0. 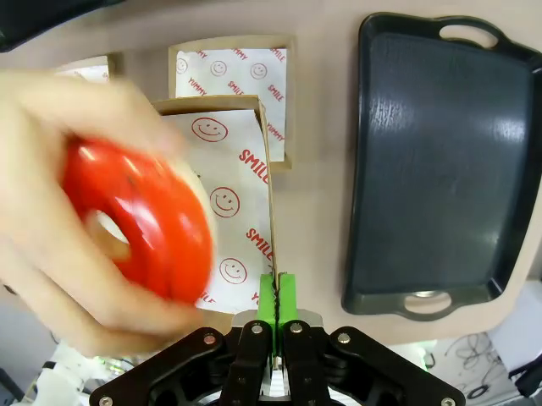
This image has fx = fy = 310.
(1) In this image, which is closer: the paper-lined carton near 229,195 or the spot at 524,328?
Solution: The paper-lined carton near 229,195
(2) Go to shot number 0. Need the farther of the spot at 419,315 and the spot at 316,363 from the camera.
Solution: The spot at 419,315
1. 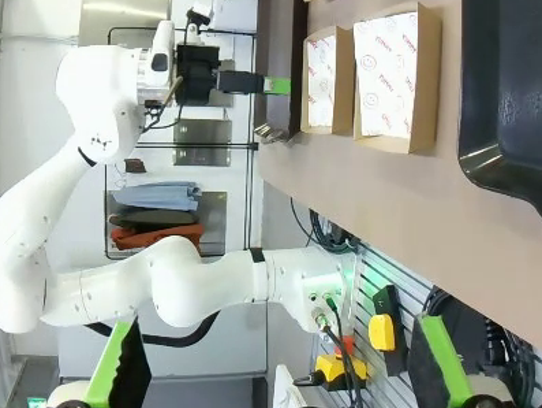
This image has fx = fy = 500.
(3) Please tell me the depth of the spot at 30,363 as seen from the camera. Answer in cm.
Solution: 431 cm
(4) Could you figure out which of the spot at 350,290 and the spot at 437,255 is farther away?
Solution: The spot at 350,290
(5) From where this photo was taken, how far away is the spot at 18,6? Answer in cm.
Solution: 372 cm
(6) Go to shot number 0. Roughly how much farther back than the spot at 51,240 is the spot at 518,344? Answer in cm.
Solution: 119 cm
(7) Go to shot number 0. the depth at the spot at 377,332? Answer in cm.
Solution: 46 cm
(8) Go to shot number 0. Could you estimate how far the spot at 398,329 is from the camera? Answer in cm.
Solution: 46 cm
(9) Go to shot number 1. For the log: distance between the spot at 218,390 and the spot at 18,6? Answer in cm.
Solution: 393 cm
